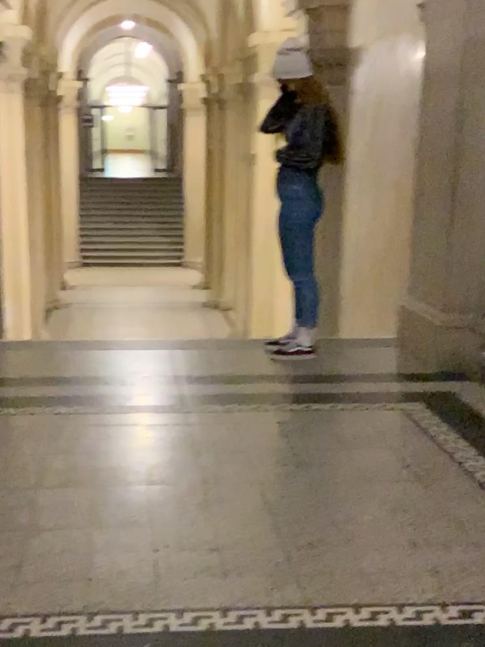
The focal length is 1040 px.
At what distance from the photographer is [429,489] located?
3.71 metres

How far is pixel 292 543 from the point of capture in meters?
3.18

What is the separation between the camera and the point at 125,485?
3.68m

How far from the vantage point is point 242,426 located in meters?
4.48

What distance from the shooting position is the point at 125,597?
9.11ft
